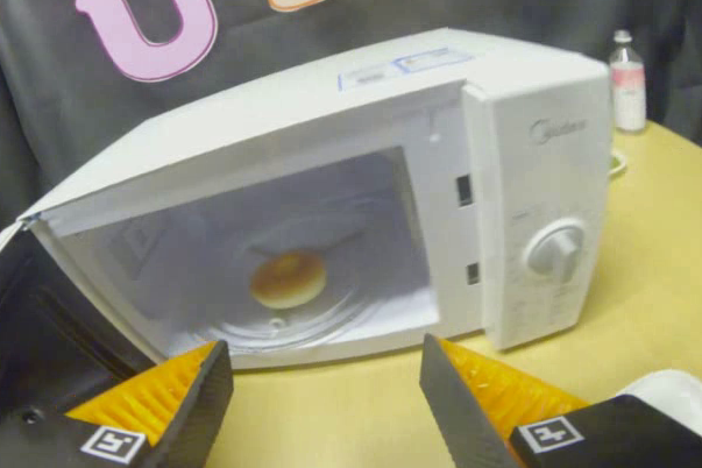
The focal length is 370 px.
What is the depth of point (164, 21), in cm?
54.9
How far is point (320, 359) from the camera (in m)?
0.324
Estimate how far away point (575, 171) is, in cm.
17.2
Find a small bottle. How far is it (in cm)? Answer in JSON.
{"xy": [630, 120], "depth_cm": 43.7}
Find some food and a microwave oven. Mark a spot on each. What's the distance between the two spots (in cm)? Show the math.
Food: at (289, 279), depth ≈ 38.3 cm
Microwave oven: at (346, 210), depth ≈ 48.7 cm
Difference across the image ≈ 10.4 cm
Depth difference = 48.7 − 38.3 = 10.4 cm
Straight-line distance = √(difference across the image² + depth difference²) = √(10.4² + 10.4²) = 14.7 cm
